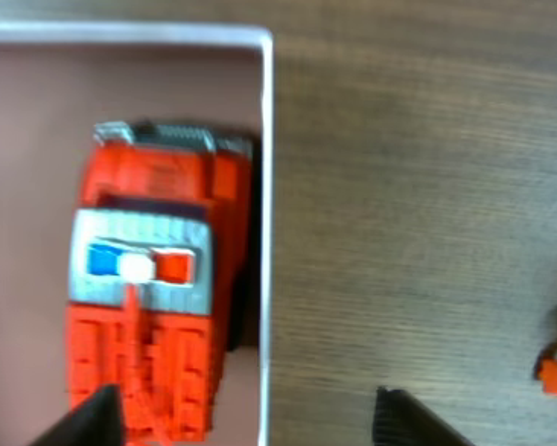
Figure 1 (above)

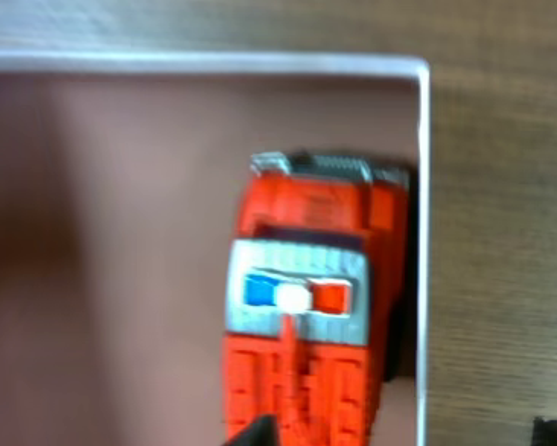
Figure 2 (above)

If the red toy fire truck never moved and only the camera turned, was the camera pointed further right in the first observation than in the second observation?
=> yes
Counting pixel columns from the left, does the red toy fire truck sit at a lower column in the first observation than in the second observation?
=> yes
